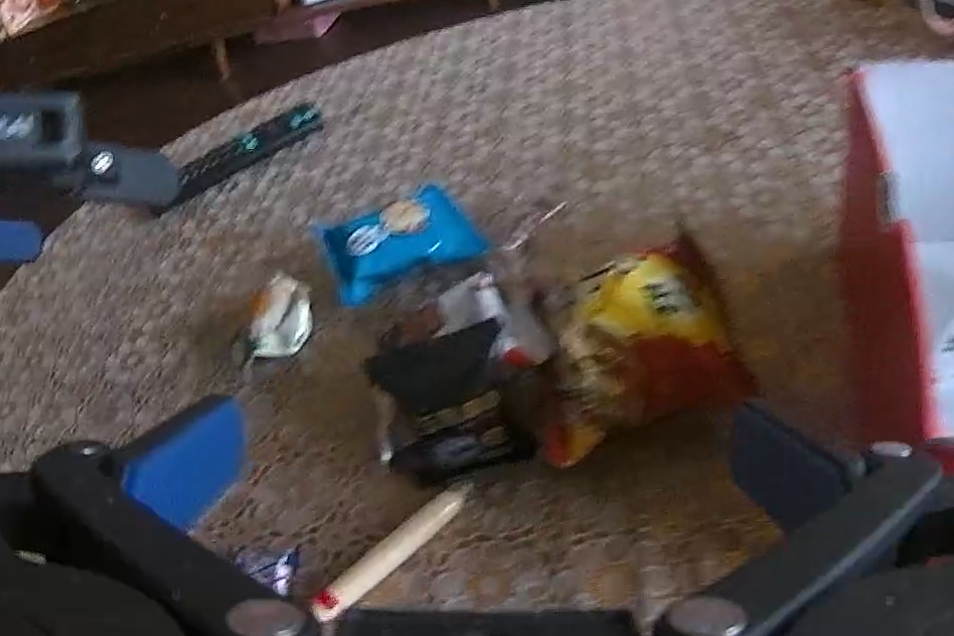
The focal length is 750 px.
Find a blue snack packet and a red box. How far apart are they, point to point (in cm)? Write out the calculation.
Blue snack packet: pixel (419, 230), depth ≈ 42.6 cm
Red box: pixel (945, 167), depth ≈ 33.0 cm
Offset across the image ≈ 27.3 cm
Depth offset = 42.6 - 33.0 = 9.6 cm
Distance = √(offset across the image² + depth offset²) = √(27.3² + 9.6²) = 28.9 cm
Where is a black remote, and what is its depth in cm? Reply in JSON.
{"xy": [302, 122], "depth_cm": 60.3}
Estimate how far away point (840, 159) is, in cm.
43.9
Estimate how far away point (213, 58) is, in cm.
220.7
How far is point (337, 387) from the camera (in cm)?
38.5
